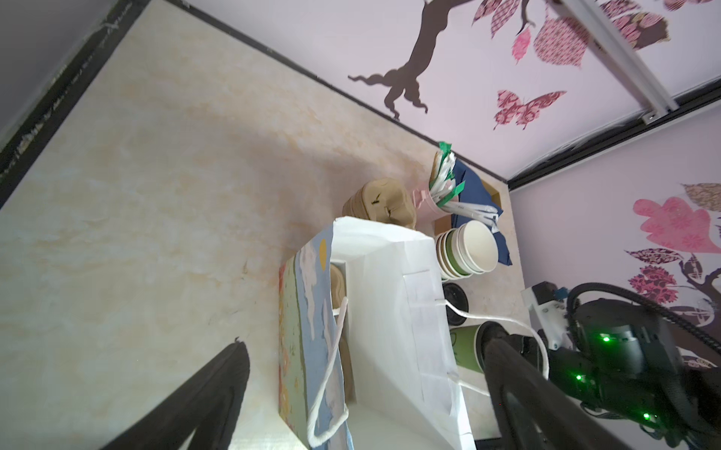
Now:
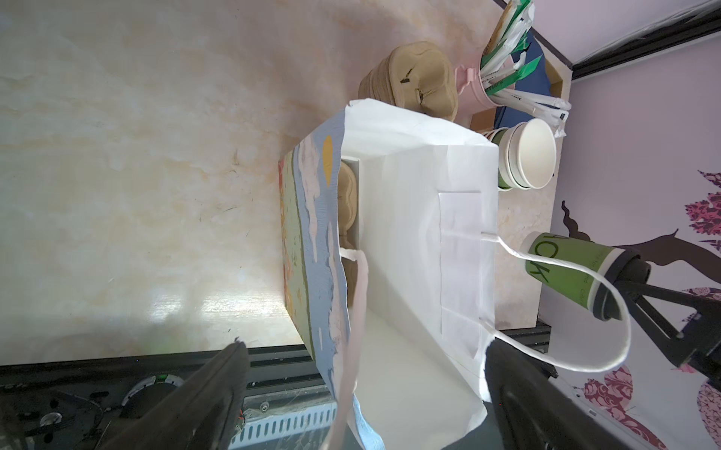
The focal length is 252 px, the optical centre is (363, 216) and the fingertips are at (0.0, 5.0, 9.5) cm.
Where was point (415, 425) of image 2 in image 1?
out of view
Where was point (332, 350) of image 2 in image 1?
[327, 417]
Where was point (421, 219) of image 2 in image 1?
[395, 299]
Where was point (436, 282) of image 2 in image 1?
[412, 352]
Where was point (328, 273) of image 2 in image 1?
[323, 344]
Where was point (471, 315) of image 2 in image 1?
[441, 372]
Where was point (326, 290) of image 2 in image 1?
[322, 360]
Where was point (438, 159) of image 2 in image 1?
[399, 251]
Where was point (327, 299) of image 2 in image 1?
[323, 367]
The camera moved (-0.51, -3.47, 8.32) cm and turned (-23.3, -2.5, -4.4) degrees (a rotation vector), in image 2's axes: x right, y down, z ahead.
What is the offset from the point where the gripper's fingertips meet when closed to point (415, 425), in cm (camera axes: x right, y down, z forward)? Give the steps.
In image 1: out of view, so can't triangulate
Estimated depth ≈ 19.1 cm
Right of the camera ≈ 3.9 cm
Down from the camera ≈ 14.9 cm
From the fingertips = (right, down, depth) - fingertips = (3.9, 14.9, 19.1) - (0.0, 5.0, 9.5) = (3.9, 9.9, 9.6) cm
Between the fingers? no
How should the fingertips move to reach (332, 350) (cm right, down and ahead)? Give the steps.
In image 1: (327, 417)
Lens distortion: small
Corrected for the turn = (327, 417) rotated by (23.3, 2.5, 4.4) degrees = (335, 282)
Disparity in y = 282 - 350 = -68 px
Pixels from centre = 282 - 216 = 66 px
Depth = (focal length × move down - pixels from centre × move ahead) / disparity = (252 × (-3.47) - 66 × 8.32) / (-68) = (-874.44 - 549.12) / (-68) = -1423.56 / (-68) = 20.9 cm
Right of the camera ≈ -2.6 cm
Down from the camera ≈ 10.4 cm
From the fingertips = (right, down, depth) - fingertips = (-2.6, 10.4, 20.9) - (0.0, 5.0, 9.5) = (-2.6, 5.4, 11.4) cm
Between the fingers? no
